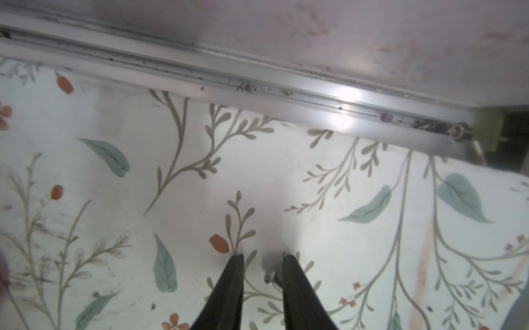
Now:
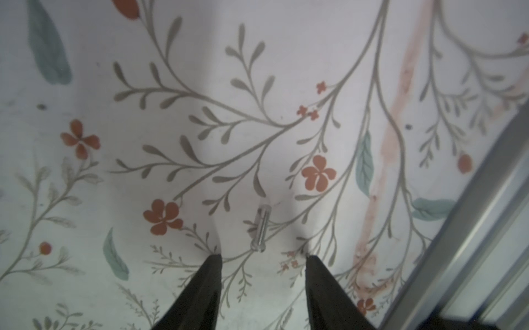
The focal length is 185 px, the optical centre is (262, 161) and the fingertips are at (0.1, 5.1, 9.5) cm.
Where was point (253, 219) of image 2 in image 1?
out of view
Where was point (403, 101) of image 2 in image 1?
[422, 291]
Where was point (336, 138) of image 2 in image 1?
[371, 318]
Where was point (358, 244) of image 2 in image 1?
out of view
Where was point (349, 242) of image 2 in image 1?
out of view
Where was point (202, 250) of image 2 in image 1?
out of view
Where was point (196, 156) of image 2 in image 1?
out of view
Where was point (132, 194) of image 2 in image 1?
out of view
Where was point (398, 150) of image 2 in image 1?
[424, 325]
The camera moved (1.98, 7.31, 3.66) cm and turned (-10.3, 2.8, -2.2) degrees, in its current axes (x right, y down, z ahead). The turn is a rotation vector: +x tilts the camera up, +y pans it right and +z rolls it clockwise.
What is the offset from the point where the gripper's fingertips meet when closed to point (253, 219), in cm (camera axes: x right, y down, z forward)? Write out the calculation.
Match in image 1: out of view, so can't triangulate
Depth ≈ 9.3 cm
Right of the camera ≈ -0.4 cm
Down from the camera ≈ 2.7 cm
Offset = (right, down, depth) - fingertips = (-0.4, 2.7, 9.3) - (0.1, 5.1, 9.5) = (-0.5, -2.4, -0.2) cm
If I closed now, would that point be between the fingertips? no
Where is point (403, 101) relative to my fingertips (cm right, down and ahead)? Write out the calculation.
Match in image 1: (422, 291)
Lens distortion: small, but non-square pixels can throw off triangulation
Depth ≈ 7.8 cm
Right of the camera = (x - centre x) · depth / focal length = (403 - 262) · 7.8 / 185 = 5.9 cm
Down from the camera = (y - centre y) · depth / focal length = (101 - 161) · 7.8 / 185 = -2.5 cm
Offset = (right, down, depth) - fingertips = (5.9, -2.5, 7.8) - (0.1, 5.1, 9.5) = (5.8, -7.6, -1.7) cm
If I closed now, would that point be between the fingertips? no
